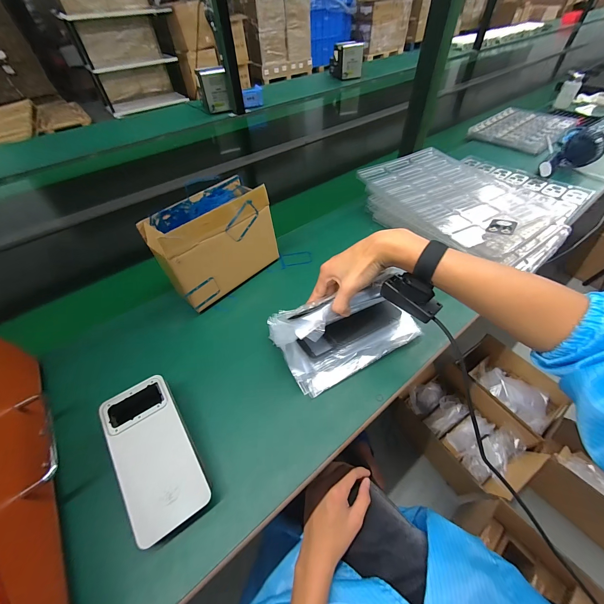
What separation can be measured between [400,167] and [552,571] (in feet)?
3.54

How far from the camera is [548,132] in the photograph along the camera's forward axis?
33.36 inches

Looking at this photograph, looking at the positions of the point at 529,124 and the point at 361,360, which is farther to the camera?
the point at 529,124

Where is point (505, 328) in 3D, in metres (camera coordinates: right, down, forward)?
(0.208, 0.027, 0.274)

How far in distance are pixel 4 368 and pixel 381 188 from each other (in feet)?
2.17

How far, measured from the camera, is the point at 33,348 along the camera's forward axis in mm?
414

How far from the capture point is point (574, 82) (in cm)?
99.5

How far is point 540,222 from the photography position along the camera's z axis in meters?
0.48

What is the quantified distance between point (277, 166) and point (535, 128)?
1.77 meters

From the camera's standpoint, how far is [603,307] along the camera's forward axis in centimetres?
22.7

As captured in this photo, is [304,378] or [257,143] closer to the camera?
[304,378]

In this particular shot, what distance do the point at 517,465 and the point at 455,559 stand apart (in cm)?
65.5

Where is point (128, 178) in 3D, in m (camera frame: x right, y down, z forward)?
(-0.764, -0.544, 1.188)

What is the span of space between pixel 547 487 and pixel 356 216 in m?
1.05

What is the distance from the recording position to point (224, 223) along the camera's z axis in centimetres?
41.4

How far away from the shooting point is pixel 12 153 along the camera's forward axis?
45.89 inches

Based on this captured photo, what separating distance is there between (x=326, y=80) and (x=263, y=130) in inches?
26.48

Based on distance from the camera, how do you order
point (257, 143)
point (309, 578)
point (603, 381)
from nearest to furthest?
point (603, 381), point (309, 578), point (257, 143)

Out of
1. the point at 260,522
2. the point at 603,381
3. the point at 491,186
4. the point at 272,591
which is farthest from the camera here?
the point at 491,186

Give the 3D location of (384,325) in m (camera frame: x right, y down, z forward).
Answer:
(0.119, 0.034, 0.386)

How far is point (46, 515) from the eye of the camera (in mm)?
264

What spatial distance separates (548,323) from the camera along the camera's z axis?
24.2cm

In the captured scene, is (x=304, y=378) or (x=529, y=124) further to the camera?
(x=529, y=124)
